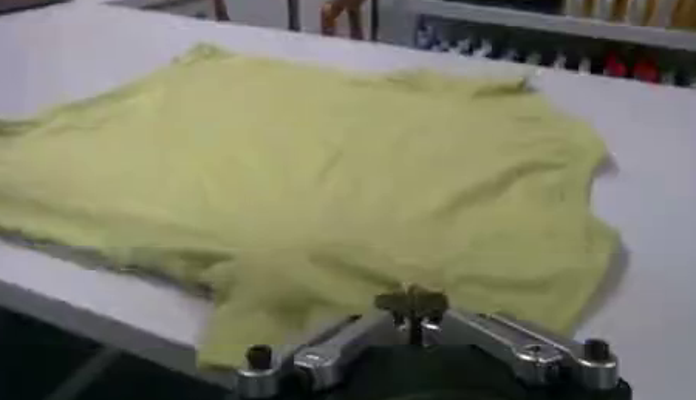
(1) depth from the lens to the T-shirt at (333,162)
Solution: about 44.3 centimeters
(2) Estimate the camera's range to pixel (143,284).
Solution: about 31.9 centimeters
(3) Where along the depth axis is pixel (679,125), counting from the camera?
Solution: about 51.7 centimeters
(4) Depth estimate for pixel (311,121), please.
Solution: about 52.0 centimeters
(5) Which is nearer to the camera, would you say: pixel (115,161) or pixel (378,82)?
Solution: pixel (115,161)
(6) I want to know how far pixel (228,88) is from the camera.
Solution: about 59.8 centimeters
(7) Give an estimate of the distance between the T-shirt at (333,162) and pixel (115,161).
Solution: about 18.2 centimeters
